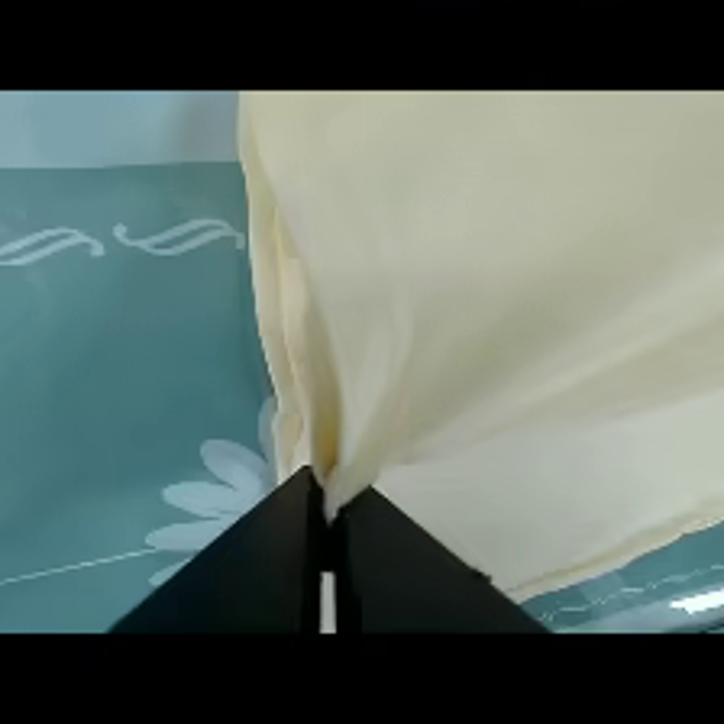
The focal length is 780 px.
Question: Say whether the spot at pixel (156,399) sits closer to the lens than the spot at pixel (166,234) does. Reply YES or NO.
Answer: NO

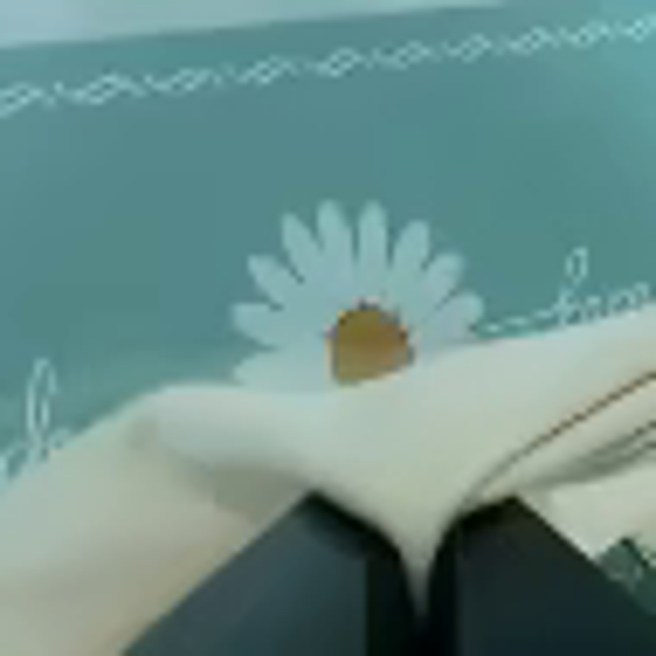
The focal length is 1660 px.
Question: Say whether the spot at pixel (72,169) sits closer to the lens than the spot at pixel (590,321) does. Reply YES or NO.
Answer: YES

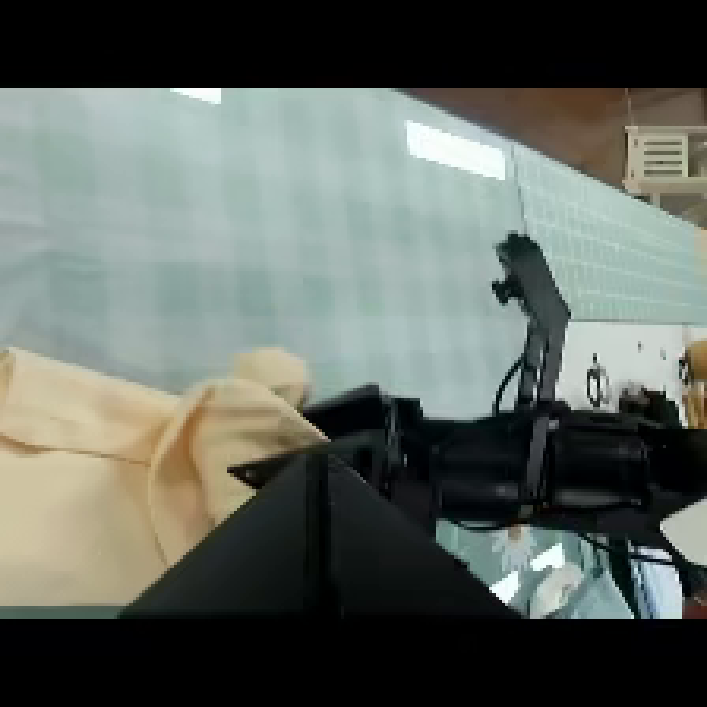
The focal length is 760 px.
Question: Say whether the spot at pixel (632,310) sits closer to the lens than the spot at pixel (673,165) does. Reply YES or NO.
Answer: YES

